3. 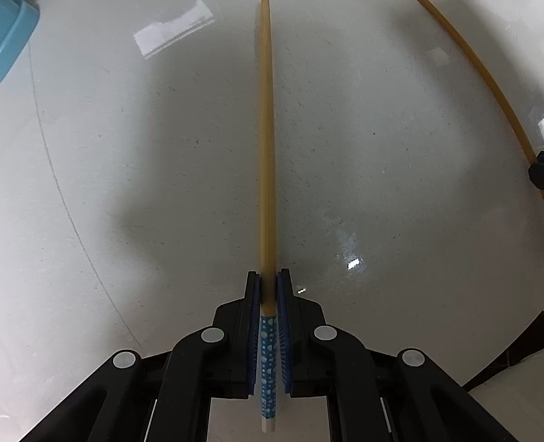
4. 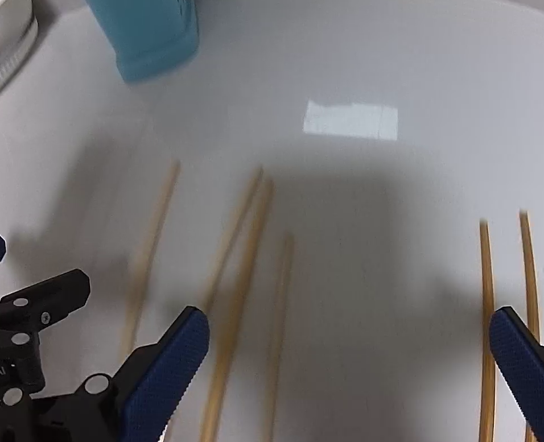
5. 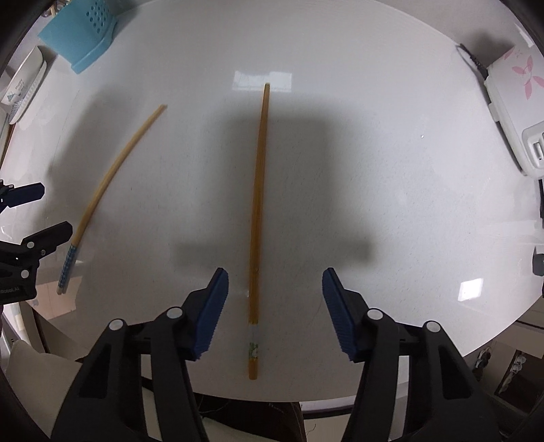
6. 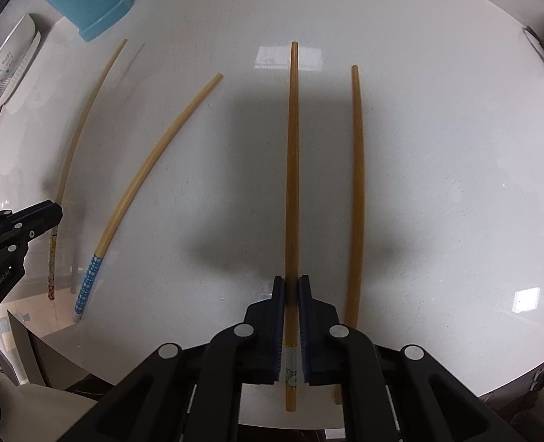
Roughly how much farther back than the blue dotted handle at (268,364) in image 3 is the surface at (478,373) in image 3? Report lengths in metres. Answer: Just about 0.033 m.
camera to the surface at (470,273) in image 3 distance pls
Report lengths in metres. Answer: The camera is 0.147 m from the surface at (470,273) in image 3.
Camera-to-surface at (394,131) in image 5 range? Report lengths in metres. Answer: Around 0.140 m.
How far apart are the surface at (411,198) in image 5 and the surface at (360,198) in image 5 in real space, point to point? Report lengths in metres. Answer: roughly 0.049 m
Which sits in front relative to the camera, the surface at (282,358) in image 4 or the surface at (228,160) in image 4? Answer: The surface at (282,358) in image 4 sits closer.
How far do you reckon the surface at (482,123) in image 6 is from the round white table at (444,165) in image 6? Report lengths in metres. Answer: I get 0.071 m.
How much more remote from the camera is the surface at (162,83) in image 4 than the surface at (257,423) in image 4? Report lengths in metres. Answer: The gap is 0.112 m.
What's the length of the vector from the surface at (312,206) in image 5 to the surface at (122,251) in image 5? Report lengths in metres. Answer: roughly 0.140 m
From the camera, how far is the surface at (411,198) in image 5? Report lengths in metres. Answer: Roughly 0.138 m from the viewpoint.
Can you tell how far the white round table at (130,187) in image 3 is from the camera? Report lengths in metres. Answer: Approximately 0.142 m.
